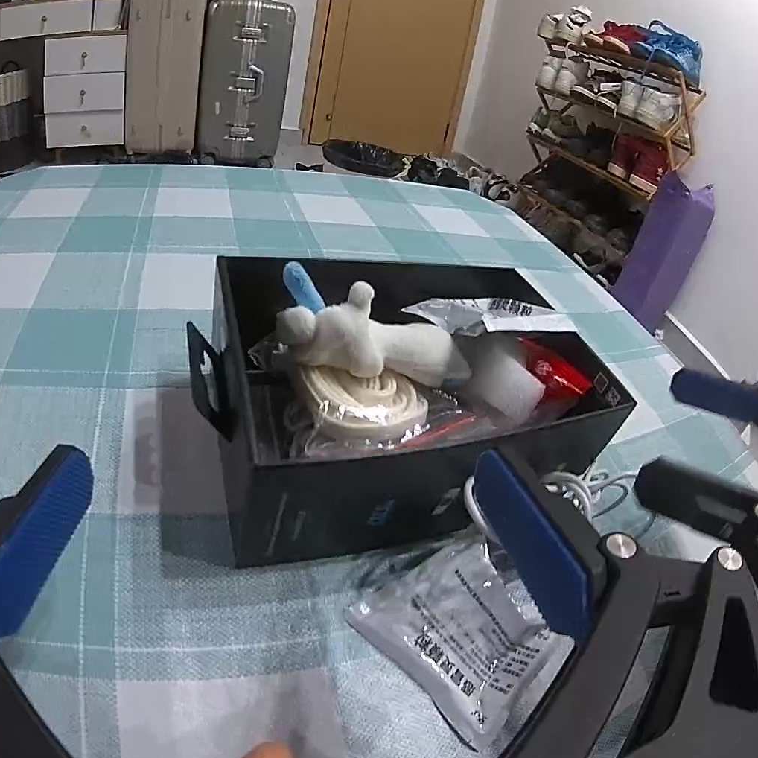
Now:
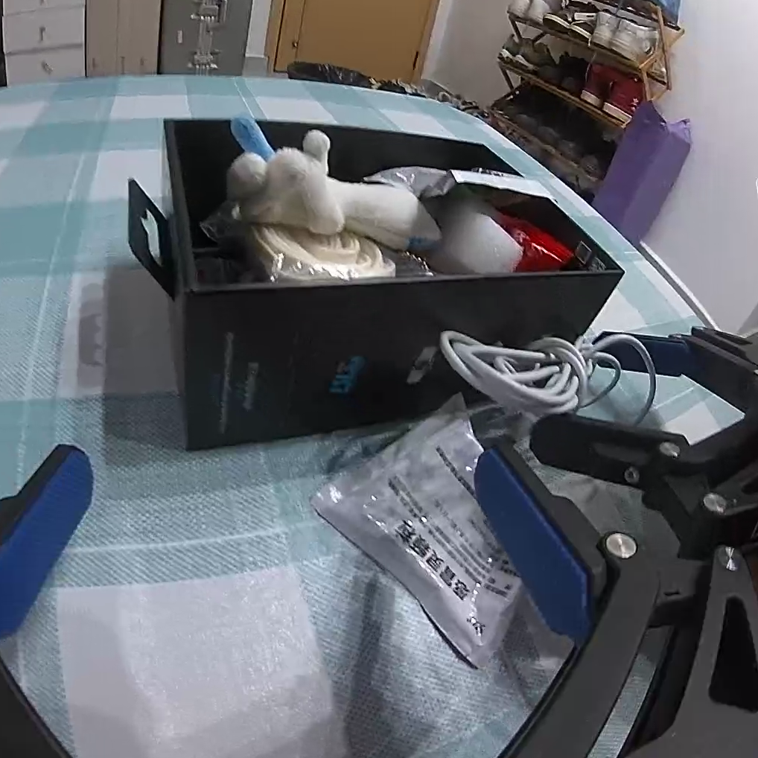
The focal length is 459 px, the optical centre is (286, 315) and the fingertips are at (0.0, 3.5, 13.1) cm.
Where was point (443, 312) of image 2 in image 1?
[468, 457]
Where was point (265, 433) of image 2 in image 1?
[305, 554]
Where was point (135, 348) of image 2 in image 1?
[188, 472]
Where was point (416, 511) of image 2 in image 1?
[434, 623]
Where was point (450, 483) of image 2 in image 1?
[465, 600]
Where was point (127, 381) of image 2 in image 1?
[181, 502]
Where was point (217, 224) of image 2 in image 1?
[263, 352]
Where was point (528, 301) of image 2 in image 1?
[544, 443]
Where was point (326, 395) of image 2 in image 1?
[362, 527]
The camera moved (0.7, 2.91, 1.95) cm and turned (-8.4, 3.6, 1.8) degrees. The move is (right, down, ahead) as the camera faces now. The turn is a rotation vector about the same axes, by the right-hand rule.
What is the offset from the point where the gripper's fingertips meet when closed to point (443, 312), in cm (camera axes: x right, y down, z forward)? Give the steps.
In image 1: (468, 457)
Lens distortion: too large to triangulate
Depth by eye: about 13.5 cm
Right of the camera: about 4.8 cm
Down from the camera: about -0.1 cm
From the fingertips = (right, down, depth) - fingertips = (4.8, -0.1, 13.5) - (0.0, 3.5, 13.1) = (4.8, -3.6, 0.4) cm
Is that point where the fingertips would close? no
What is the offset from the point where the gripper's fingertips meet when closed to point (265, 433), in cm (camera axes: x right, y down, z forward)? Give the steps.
In image 1: (305, 554)
Lens distortion: too large to triangulate
Depth by eye: about 15.8 cm
Right of the camera = (x - centre x) * depth / focal length = (265 - 286) * 15.8 / 459 = -0.7 cm
Down from the camera = (y - centre y) * depth / focal length = (433 - 315) * 15.8 / 459 = 4.1 cm
From the fingertips = (right, down, depth) - fingertips = (-0.7, 4.1, 15.8) - (0.0, 3.5, 13.1) = (-0.7, 0.6, 2.7) cm
Is that point where the fingertips would close? no
